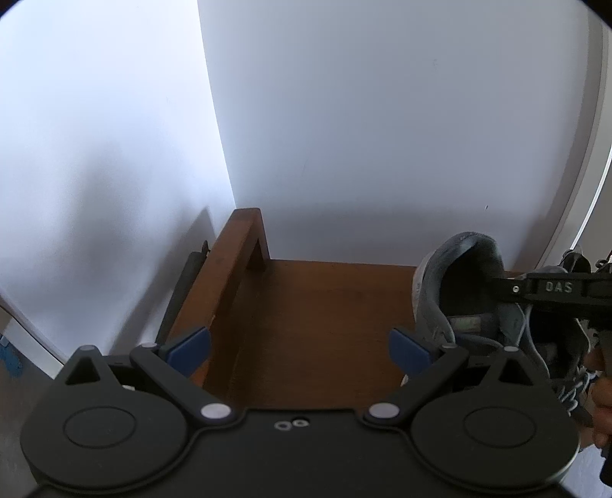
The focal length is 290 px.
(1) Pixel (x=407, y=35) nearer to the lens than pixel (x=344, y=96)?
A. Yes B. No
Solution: A.
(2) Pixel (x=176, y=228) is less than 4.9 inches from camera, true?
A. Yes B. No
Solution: B.
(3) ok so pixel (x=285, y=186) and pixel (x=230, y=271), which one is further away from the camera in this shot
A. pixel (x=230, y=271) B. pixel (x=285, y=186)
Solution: B.
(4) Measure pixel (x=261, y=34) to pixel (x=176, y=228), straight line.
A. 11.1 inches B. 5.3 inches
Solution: A.
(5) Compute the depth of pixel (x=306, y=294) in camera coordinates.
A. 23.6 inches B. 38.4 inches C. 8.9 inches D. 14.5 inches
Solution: D.
